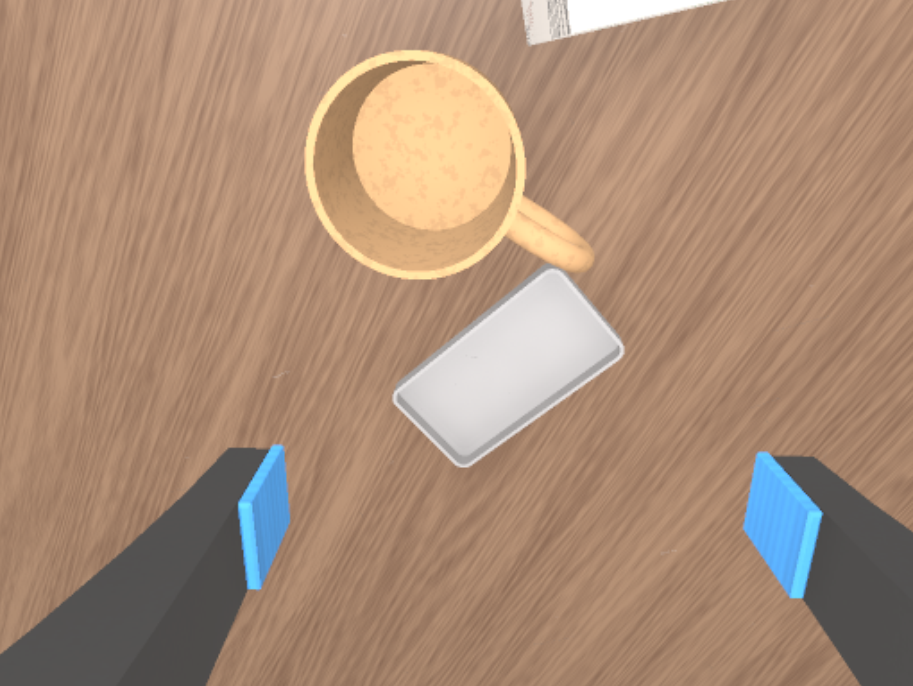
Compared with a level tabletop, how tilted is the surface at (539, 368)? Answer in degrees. ~0 degrees
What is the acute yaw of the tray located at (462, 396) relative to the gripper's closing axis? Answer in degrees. ~42 degrees
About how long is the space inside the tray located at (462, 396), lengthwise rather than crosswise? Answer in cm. ~10 centimetres
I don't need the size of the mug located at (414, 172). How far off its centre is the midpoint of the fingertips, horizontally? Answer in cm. ~5 centimetres
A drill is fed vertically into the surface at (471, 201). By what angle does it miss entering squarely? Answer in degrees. ~0 degrees
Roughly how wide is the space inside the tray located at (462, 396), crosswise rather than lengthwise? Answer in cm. ~5 centimetres
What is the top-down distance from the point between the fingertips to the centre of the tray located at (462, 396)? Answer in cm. ~6 centimetres
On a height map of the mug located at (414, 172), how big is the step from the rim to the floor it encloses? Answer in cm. ~5 centimetres
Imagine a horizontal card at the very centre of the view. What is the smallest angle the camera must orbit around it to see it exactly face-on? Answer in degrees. ~23 degrees
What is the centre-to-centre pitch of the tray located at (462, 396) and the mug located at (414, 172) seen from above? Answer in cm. ~10 centimetres
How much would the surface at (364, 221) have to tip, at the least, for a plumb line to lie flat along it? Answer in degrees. ~2 degrees
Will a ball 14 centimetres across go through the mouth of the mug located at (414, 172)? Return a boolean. false
